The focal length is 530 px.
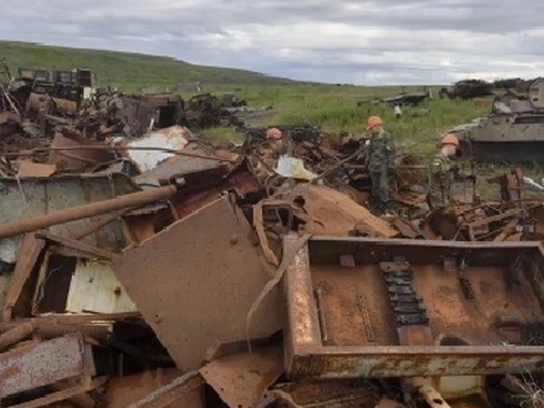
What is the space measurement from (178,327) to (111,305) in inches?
34.1

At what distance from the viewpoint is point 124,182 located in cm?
459

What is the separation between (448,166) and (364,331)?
5.46 meters

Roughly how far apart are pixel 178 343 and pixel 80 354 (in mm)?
539

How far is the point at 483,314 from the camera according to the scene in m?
3.30

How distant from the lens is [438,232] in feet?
15.4

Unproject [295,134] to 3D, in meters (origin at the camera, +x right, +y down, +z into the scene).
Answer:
(0.50, -1.41, 10.89)

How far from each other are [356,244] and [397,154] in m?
5.71

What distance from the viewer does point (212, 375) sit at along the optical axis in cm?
275

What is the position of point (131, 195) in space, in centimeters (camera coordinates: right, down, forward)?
(-109, -6, 422)

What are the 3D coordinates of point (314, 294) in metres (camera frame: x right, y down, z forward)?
(0.26, 0.55, 3.19)

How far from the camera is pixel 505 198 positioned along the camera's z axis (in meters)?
5.55

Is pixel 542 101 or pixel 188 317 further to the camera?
pixel 542 101

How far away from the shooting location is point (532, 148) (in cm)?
1037

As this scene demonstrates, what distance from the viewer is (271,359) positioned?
2.97m

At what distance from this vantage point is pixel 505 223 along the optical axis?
15.9 feet

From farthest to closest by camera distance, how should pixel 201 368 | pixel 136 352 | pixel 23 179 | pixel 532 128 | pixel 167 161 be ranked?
pixel 532 128 > pixel 167 161 > pixel 23 179 > pixel 136 352 > pixel 201 368

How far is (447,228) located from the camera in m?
4.60

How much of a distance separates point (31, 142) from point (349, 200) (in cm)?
734

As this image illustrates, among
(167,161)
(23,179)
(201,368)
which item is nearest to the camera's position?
(201,368)

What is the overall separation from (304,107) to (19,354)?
22.1 metres

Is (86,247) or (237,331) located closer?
(237,331)
